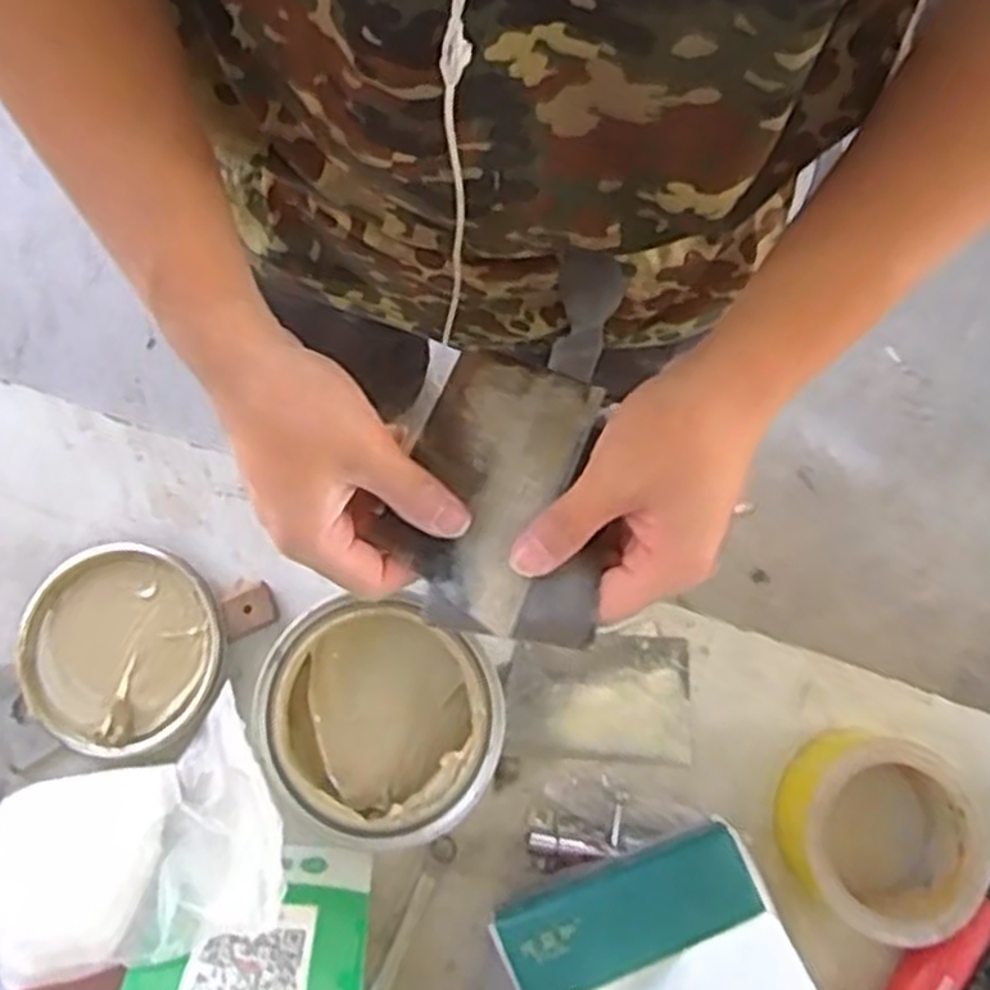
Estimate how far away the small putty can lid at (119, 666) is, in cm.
57.5
